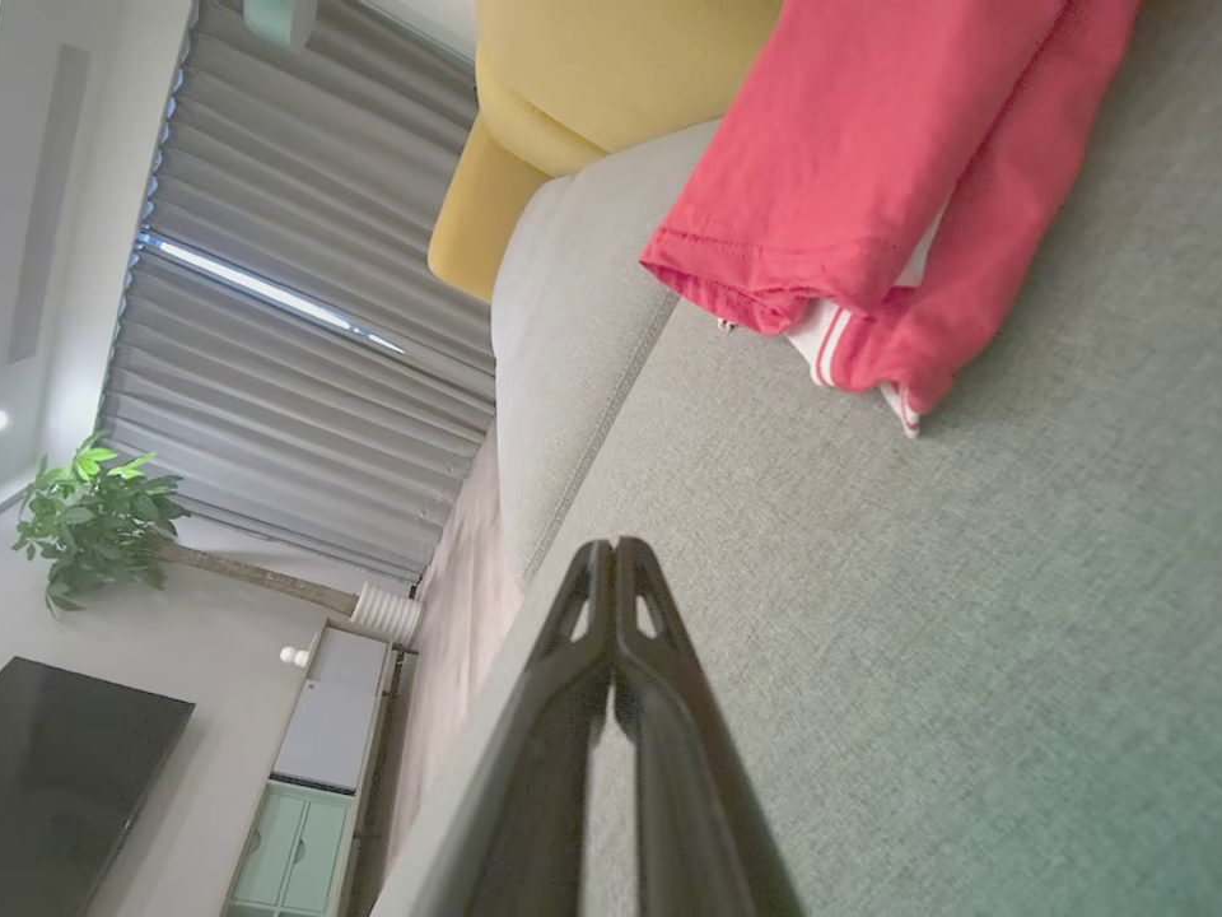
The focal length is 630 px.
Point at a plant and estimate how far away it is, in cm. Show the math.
Location: (96, 517)
Opposite edges: (15, 541), (172, 497)
Span in the image = sqrt((172 - 15)^2 + (541 - 497)^2) = 163 px
Real span ≈ 70.6 cm
Depth = focal length * real span / span in the image = 630 * 70.6 / 163 = 272.9 cm
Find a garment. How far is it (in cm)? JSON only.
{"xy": [886, 191], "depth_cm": 16.1}
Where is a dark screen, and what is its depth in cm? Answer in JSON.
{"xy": [9, 778], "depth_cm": 204.0}
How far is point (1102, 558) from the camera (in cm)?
12.2
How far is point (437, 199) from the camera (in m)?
3.24
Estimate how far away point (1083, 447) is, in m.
0.13
